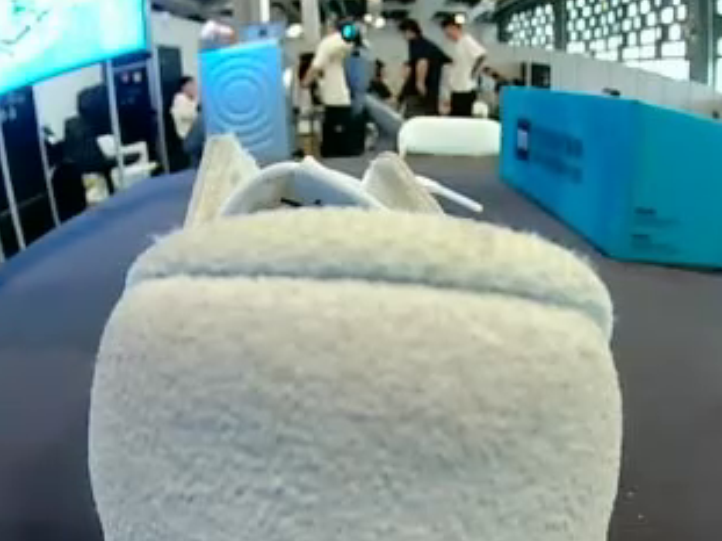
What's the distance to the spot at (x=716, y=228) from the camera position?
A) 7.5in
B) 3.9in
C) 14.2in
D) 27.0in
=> C
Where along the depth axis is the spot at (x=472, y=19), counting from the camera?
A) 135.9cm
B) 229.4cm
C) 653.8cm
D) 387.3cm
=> C
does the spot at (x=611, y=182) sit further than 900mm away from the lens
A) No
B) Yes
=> A
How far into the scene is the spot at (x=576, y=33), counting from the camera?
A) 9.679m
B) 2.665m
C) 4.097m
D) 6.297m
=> D
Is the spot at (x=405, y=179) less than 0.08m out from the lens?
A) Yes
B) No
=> B
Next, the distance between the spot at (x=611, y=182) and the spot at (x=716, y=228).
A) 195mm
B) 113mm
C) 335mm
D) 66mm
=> B
